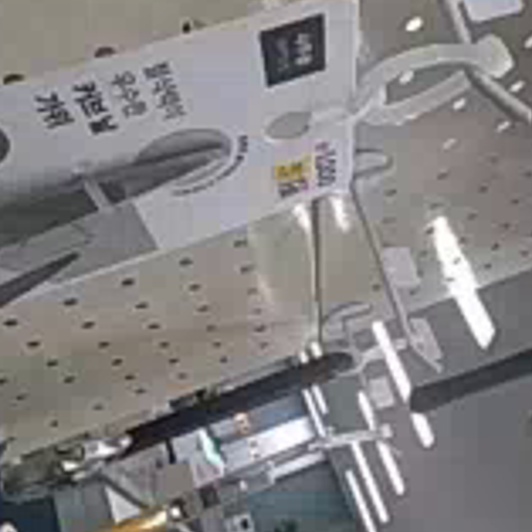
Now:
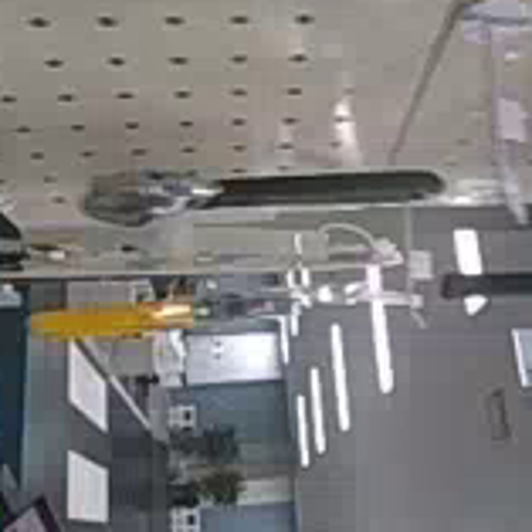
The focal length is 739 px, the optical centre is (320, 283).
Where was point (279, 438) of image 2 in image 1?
[341, 519]
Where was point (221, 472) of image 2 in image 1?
out of view
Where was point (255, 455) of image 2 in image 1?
out of view
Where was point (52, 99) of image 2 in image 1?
out of view
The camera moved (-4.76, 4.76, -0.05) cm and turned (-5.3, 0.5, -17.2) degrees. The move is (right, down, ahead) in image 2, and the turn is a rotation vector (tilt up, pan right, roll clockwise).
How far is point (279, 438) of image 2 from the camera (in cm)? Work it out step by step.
Same point in image 1: (341, 519)
Lens distortion: small
With the camera's turn undone = (341, 519) rotated by (5.3, -0.5, 17.2) degrees = (275, 441)
Disparity in x = 275 - 279 = -4 px, too small to triangulate
Depth by eye ≈ 665.0 cm
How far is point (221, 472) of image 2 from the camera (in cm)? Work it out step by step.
Same point in image 1: out of view, so can't triangulate
Depth by eye ≈ 678.9 cm
